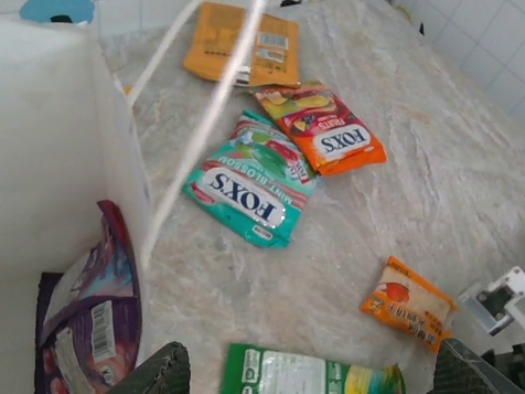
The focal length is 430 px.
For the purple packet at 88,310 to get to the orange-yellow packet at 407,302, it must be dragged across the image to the right.
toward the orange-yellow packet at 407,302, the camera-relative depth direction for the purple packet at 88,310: farther
